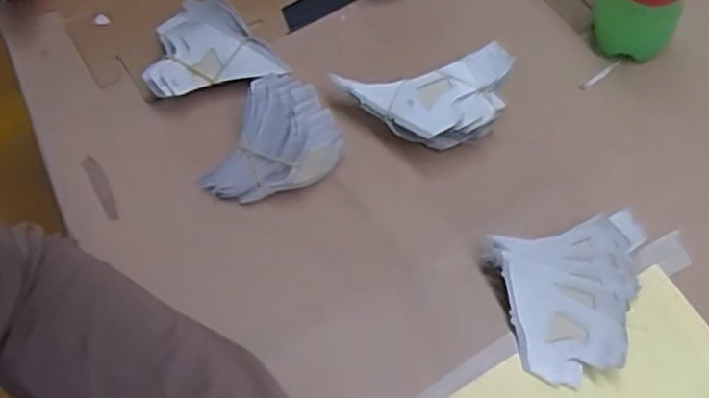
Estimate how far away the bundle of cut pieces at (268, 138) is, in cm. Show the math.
Endpoints: (301, 79), (239, 203)
Actual span ~ 9.2 cm
Span in pixels = sqrt((301 - 239)**2 + (203 - 79)**2) = 139 px
Focal length ~ 720 px
Distance from the camera = focal length * actual span / span in pixels = 720 * 9.2 / 139 = 47.7 cm
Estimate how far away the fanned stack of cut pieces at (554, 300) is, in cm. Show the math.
Endpoints: (573, 226), (573, 389)
Actual span ~ 9.8 cm
Span in pixels = 389 - 226 = 163 px
Distance from the camera = focal length * actual span / span in pixels = 720 * 9.8 / 163 = 43.3 cm
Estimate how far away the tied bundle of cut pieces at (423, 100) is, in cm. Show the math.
Endpoints: (338, 88), (509, 53)
Actual span ~ 12.0 cm
Span in pixels = sqrt((509 - 338)**2 + (88 - 53)**2) = 175 px
Distance from the camera = focal length * actual span / span in pixels = 720 * 12.0 / 175 = 49.4 cm
